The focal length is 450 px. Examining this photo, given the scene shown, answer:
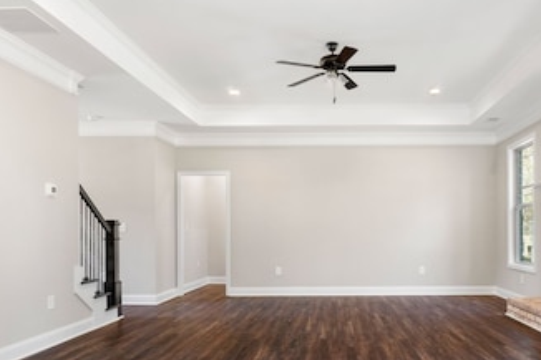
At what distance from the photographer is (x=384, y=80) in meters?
5.71

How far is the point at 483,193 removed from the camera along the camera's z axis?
7145 millimetres

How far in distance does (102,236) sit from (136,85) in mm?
2008

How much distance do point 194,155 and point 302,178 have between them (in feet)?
6.13

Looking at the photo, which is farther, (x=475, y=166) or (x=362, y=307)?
(x=475, y=166)

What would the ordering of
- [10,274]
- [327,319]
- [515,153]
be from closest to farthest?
[10,274] < [327,319] < [515,153]

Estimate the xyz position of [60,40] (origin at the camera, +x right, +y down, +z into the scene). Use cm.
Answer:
(-171, -113, 432)

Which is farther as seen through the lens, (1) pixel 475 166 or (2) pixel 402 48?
(1) pixel 475 166

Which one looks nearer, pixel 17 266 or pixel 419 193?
pixel 17 266

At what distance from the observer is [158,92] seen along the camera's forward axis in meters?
5.80

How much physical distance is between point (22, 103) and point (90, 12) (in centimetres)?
102

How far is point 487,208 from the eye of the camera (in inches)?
280

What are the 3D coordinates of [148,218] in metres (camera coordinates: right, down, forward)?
(-1.80, 0.64, 7.22)

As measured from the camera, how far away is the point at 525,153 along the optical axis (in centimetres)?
636

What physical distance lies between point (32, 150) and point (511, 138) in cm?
627

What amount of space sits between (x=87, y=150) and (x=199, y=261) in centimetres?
304

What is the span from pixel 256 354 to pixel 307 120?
3.97 m

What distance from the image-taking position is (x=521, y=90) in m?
5.00

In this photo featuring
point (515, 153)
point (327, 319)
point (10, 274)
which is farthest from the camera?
point (515, 153)

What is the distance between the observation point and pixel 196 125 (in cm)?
718

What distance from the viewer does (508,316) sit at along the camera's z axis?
5041mm

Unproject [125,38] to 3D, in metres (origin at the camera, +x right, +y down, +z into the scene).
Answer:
(-1.37, -1.34, 4.93)

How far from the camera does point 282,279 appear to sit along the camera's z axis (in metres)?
7.55
